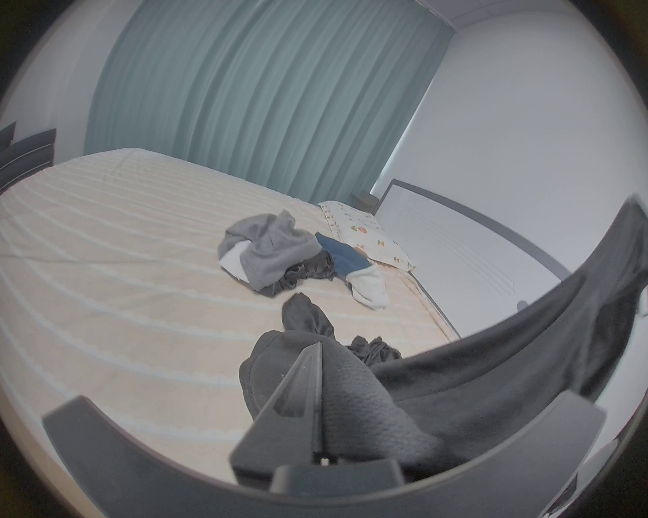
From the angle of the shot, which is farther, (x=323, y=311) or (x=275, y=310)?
(x=323, y=311)

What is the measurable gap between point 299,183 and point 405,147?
967mm

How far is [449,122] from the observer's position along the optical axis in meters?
0.821

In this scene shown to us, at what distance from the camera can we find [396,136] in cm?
133.4

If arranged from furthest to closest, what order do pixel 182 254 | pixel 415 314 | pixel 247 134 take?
1. pixel 247 134
2. pixel 415 314
3. pixel 182 254

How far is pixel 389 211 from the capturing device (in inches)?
46.83

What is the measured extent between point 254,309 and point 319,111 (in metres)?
1.534

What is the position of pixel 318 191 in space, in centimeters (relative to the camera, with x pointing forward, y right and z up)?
(156.3, -3.9, 62.7)

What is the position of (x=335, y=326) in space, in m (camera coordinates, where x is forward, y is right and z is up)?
(0.387, 0.030, -0.157)

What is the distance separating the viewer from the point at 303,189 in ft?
4.935

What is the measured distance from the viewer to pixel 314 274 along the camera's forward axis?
19.70 inches

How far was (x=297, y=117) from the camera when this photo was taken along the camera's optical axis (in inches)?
45.89

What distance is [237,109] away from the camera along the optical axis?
1.043 metres

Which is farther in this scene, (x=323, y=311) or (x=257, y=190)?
(x=257, y=190)

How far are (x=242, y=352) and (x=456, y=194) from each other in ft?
3.454

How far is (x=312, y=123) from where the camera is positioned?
1202 millimetres

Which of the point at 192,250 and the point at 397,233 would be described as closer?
the point at 192,250

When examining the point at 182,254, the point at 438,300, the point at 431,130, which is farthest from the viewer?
the point at 431,130

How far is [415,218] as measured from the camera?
3.083 feet

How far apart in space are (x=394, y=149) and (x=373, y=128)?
10.68 inches

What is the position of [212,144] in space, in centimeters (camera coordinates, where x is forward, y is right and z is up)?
(115.5, -93.0, 96.1)

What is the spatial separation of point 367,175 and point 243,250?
1.544 meters

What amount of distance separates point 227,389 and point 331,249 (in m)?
0.429
